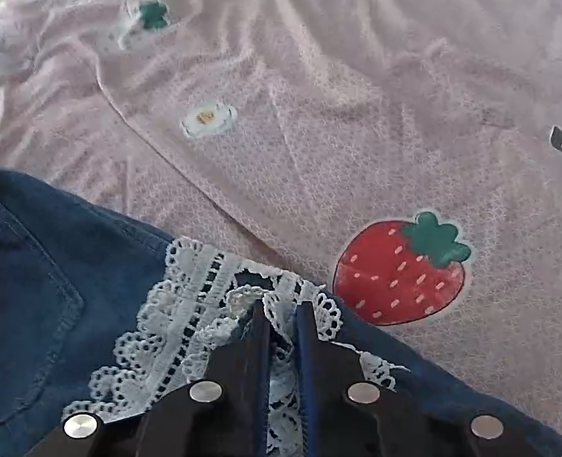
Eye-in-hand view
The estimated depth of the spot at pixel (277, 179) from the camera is 220mm.
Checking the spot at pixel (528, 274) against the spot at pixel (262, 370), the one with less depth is the spot at pixel (262, 370).
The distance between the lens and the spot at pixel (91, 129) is 253mm.
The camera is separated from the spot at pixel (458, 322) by 169mm.
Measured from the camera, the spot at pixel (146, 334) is 149mm away.
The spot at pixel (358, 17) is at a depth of 289mm.
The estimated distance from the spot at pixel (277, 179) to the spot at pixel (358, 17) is 172mm.
